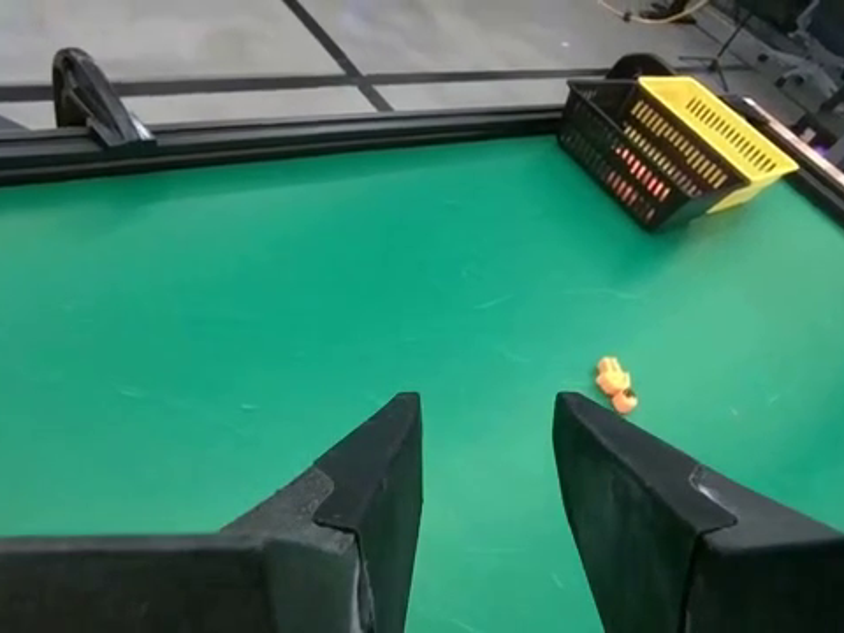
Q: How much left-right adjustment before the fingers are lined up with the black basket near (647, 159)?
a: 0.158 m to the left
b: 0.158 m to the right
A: b
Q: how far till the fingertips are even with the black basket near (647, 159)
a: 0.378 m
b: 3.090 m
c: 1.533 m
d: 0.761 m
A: a
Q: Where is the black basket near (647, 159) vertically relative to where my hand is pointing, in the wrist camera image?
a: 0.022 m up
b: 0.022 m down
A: a
